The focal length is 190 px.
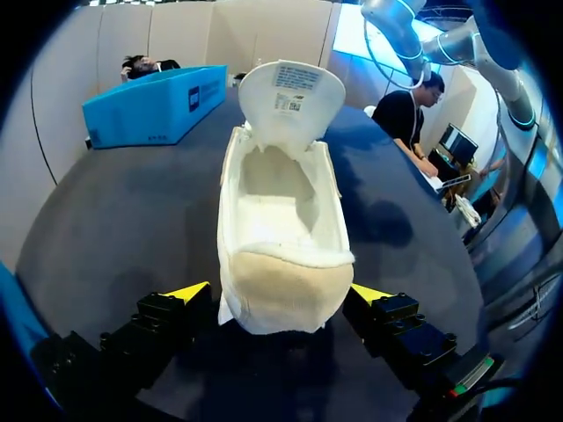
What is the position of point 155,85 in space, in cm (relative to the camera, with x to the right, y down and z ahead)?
(-21.9, -23.0, 21.2)

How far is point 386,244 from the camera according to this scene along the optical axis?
22.6 centimetres

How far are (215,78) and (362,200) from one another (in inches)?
20.12

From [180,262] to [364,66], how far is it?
222.0cm

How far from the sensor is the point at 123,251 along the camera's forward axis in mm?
157

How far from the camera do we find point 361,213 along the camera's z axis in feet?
0.854

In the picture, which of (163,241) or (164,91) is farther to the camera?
(164,91)

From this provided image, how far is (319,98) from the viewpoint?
12.5 centimetres

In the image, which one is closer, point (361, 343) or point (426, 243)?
point (361, 343)

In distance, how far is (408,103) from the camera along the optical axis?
31.02 inches

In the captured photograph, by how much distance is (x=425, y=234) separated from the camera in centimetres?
25.5

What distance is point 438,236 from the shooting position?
25.7cm

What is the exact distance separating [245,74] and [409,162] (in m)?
1.587

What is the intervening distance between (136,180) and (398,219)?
1.441 feet

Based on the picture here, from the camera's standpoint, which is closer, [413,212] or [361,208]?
[361,208]

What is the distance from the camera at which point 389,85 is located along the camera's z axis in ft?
4.542

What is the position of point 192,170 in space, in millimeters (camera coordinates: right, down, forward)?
(-138, -72, 267)

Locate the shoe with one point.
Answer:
(282, 238)
